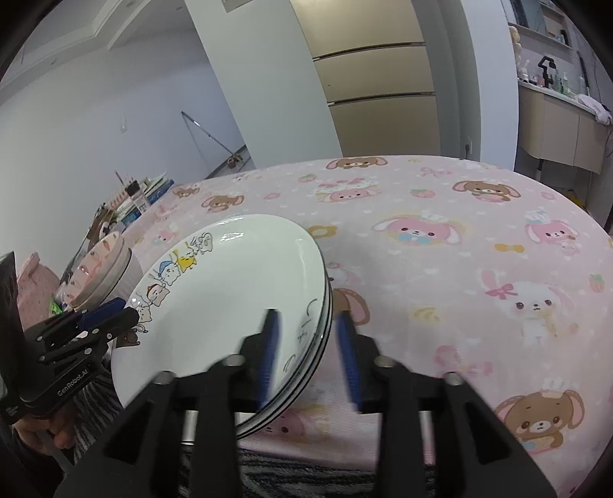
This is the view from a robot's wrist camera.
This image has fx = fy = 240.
Operator: What distance separates point (365, 188) from point (390, 195)? Measure in millimetres. Tell me briefly.
Robot: Around 40 millimetres, point to point.
Operator: What is the depth value of point (365, 188)? Measure in millimetres. Tell me briefly.
Robot: It's 296 millimetres away.
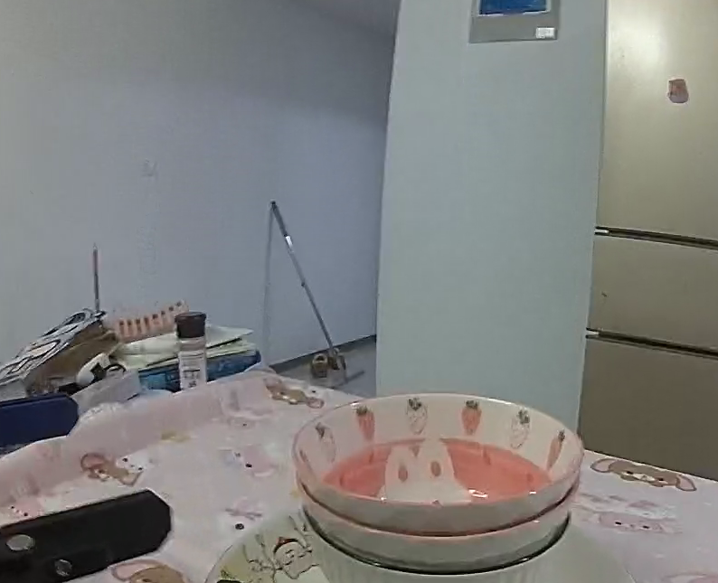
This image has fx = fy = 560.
Operator: What distance separates point (600, 391) from point (276, 212)? Measure in millimetres. Tell me briefly.
Robot: Around 2553 millimetres, point to point.
Operator: What is the depth value of point (383, 0)? Measure in millimetres. Tell me briefly.
Robot: It's 3328 millimetres away.
